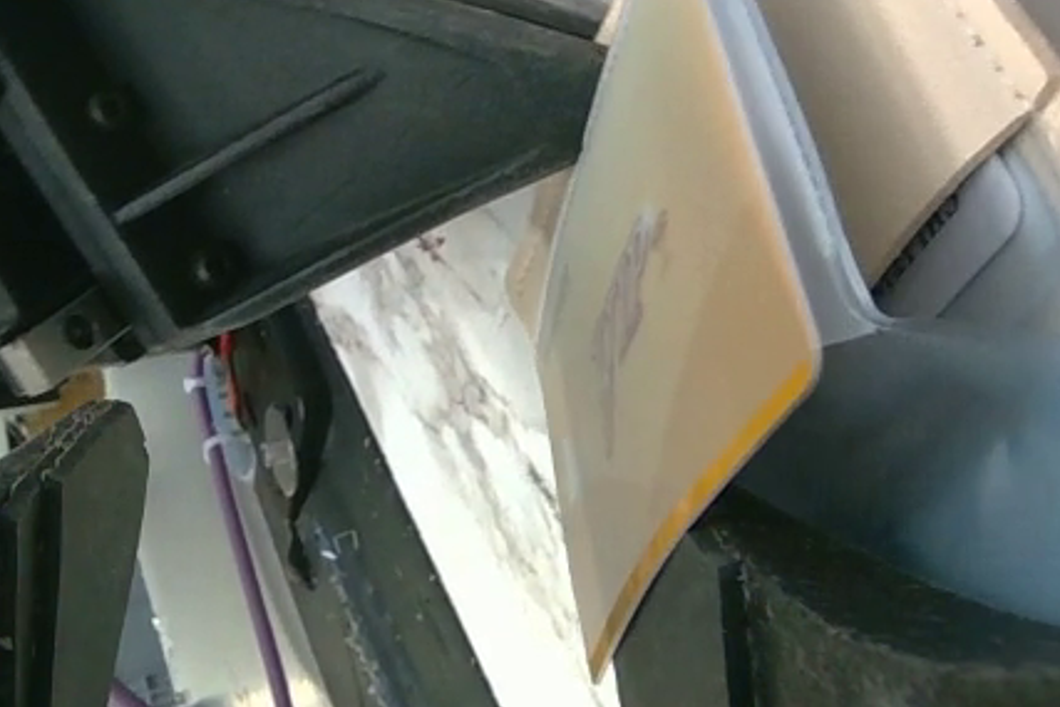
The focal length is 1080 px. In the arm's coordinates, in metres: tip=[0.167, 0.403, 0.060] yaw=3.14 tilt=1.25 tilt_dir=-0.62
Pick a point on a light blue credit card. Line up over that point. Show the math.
Light blue credit card: pixel (678, 293)
Spot straight below the gripper: (647, 373)
Error right in the image ≈ 0.043 m
Error up in the image ≈ 0.028 m
Image right, in the arm's axes = (cos(yaw), sin(yaw)) = (cos(3.14), sin(3.14)) = (-1.000, 0.002)
Image up, in the arm's axes = (-sin(yaw), cos(yaw)) = (-0.002, -1.000)
Move = error right · image right + error up · image up = 0.043 · (-1.000, 0.002) + 0.028 · (-0.002, -1.000) = (-0.043, -0.028) m
Goal = tip + move = (0.167, 0.403) + (-0.043, -0.028) = (0.124, 0.375) m
Length of the move = √((-0.043)² + (-0.028)²) = 0.051 m
Already lined up (within 0.02 m)? 0.051 ≥ 0.02, so no
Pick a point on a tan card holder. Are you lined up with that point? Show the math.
Tan card holder: pixel (862, 33)
Spot straight below the gripper: (647, 373)
Error right in the image ≈ 0.046 m
Error up in the image ≈ 0.054 m
Image right, in the arm's axes = (cos(yaw), sin(yaw)) = (cos(3.14), sin(3.14)) = (-1.000, 0.002)
Image up, in the arm's axes = (-sin(yaw), cos(yaw)) = (-0.002, -1.000)
Move = error right · image right + error up · image up = 0.046 · (-1.000, 0.002) + 0.054 · (-0.002, -1.000) = (-0.046, -0.054) m
Goal = tip + move = (0.167, 0.403) + (-0.046, -0.054) = (0.121, 0.349) m
Length of the move = √((-0.046)² + (-0.054)²) = 0.071 m
Lined up (within 0.02 m)? 0.071 ≥ 0.02, so no
